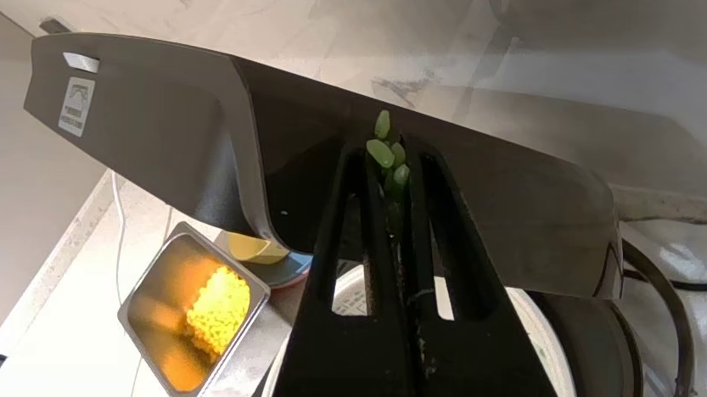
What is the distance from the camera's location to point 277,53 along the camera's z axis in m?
0.519

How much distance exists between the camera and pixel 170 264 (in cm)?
74.9

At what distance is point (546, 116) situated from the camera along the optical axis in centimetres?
38.3

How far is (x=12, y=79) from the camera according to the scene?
998mm

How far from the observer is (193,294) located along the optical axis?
77.5cm

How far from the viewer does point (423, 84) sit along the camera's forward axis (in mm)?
422
